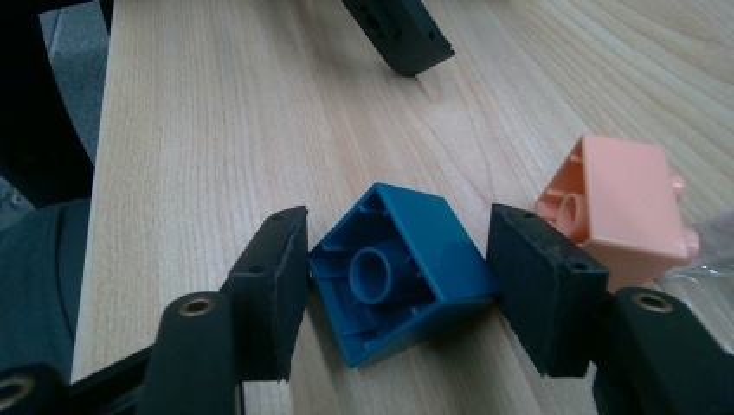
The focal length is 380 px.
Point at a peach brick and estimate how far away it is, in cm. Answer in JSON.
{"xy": [620, 203], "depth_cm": 8.3}
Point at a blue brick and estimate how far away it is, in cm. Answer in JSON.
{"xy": [402, 274], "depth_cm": 7.9}
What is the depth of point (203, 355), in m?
0.054
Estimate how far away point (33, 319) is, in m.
0.170
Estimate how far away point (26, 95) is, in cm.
24.5
